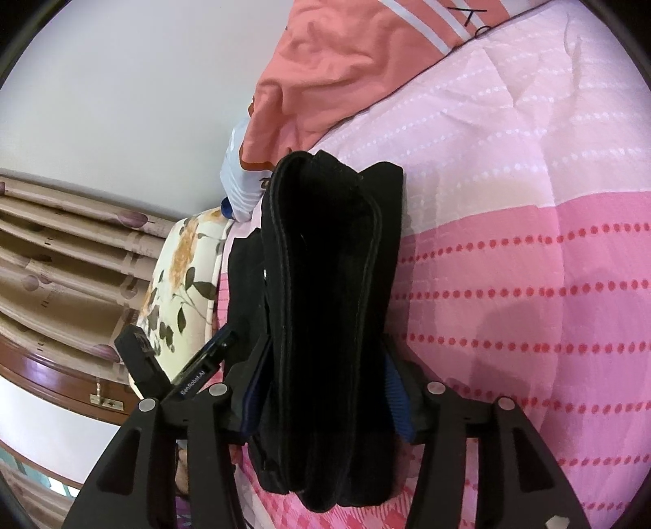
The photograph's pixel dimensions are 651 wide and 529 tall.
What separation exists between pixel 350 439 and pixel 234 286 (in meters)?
0.229

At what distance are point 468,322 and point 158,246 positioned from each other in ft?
3.339

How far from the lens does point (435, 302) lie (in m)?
0.107

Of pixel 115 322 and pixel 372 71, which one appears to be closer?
pixel 372 71

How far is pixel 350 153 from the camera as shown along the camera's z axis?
0.194 metres

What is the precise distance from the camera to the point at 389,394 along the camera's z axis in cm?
8.8

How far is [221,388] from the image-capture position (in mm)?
76

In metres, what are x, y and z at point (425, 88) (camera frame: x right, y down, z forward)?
(0.073, -0.134, 0.130)

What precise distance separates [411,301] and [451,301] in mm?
23

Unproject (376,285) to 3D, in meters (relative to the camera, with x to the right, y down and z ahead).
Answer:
(0.023, 0.004, 0.107)

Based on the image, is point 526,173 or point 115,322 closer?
point 526,173

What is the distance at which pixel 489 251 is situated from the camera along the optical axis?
3.44 inches

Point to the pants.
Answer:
[326, 305]

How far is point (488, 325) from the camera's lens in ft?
0.268

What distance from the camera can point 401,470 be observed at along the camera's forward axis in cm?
9.2

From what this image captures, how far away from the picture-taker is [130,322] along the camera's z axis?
79.0cm

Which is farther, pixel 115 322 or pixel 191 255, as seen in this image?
pixel 115 322

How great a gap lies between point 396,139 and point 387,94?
6.1 cm
